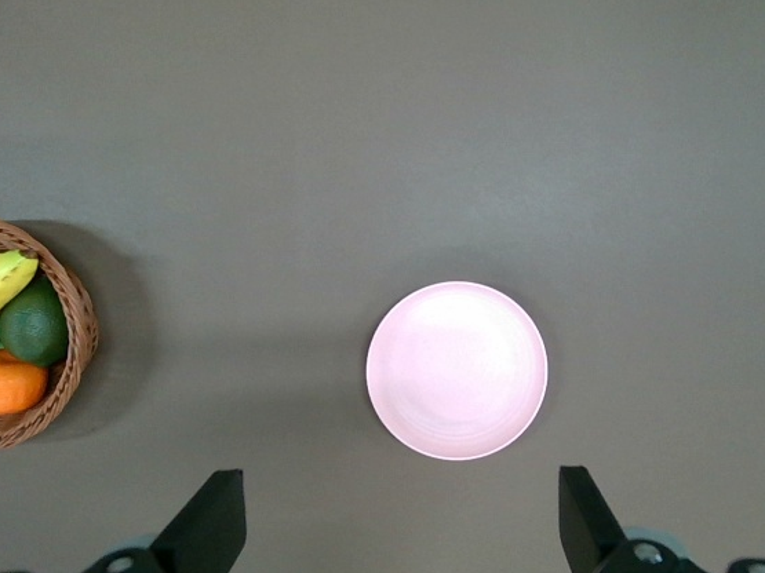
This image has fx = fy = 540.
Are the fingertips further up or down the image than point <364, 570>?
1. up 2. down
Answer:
1
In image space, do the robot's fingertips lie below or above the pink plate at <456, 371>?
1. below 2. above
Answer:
1
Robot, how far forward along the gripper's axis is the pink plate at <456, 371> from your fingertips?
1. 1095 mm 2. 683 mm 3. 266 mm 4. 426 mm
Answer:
4
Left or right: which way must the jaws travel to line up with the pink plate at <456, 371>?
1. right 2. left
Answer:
1
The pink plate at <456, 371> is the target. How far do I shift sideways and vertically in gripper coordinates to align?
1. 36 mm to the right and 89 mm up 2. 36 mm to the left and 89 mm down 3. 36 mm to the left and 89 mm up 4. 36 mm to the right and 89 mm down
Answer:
4
